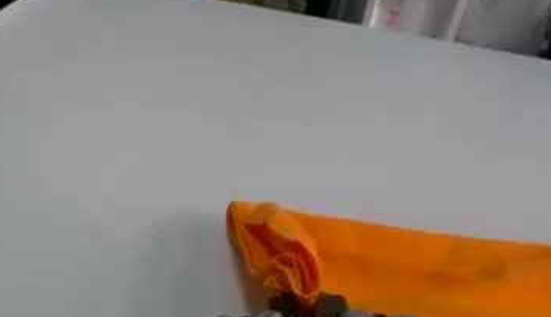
Estimate depth: point [5, 153]. (in meters) Return JSON. Answer: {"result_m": 0.30}
What's the z-distance of the T-shirt at [522, 286] from the camera in meters? Return JSON. Answer: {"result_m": 0.28}
How far does point [5, 153] sit from the T-shirt at [522, 286] in meters? Return JSON. Answer: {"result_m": 0.31}
between point [525, 243] and point [389, 101] which is further from camera
Return JSON. Answer: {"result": "point [389, 101]"}
So how far away from us is point [263, 118] in this picture in meters? Return JSON. Answer: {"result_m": 0.39}
Tell me the distance between point [316, 158] and point [263, 118]. (in meters) Return JSON. Answer: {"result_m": 0.06}
Distance of point [316, 158] from the lens in meters? Return JSON. Answer: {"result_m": 0.36}
